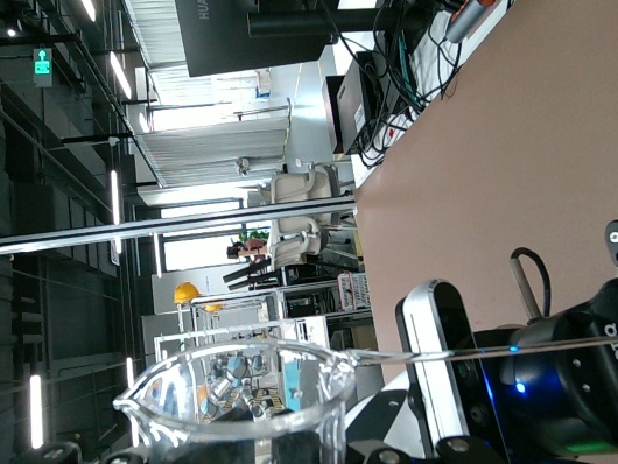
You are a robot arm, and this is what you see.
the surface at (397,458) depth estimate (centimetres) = 11
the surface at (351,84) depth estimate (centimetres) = 118
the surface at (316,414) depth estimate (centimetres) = 11
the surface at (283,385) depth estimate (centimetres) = 15
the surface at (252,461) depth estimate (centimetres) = 10
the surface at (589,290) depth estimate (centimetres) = 52
